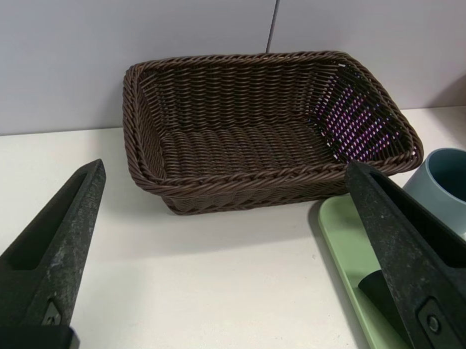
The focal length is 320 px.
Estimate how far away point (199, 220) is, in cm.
37.5
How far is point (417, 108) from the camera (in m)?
0.522
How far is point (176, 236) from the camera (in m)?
0.361
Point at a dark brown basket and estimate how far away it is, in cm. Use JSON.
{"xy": [264, 185], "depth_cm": 28.8}
